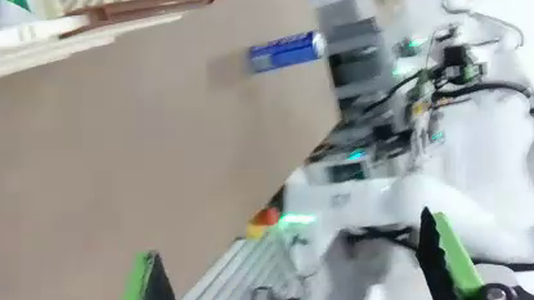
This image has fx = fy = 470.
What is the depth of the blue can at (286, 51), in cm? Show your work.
Actual size ~ 13.7 cm
Edge pixels: (249, 60), (323, 43)
Apparent size = sqrt((323 - 249)**2 + (60 - 43)**2) = 76 px
Depth = focal length * actual size / apparent size = 470 * 13.7 / 76 = 84.7 cm
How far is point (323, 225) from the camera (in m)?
1.098
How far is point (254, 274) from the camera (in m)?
0.975
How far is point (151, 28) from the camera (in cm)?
61.1
